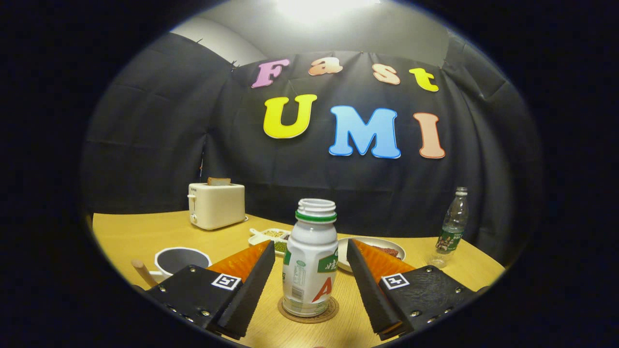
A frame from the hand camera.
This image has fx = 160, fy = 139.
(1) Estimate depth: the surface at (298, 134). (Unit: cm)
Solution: about 85 cm
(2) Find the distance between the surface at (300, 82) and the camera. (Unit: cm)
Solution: about 86 cm
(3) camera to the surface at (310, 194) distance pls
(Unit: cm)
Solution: about 82 cm
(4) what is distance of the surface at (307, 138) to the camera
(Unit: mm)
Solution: about 830 mm
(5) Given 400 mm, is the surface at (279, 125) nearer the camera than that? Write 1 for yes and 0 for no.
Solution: 0
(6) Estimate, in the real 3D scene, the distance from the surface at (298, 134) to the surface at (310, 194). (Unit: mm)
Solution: about 387 mm
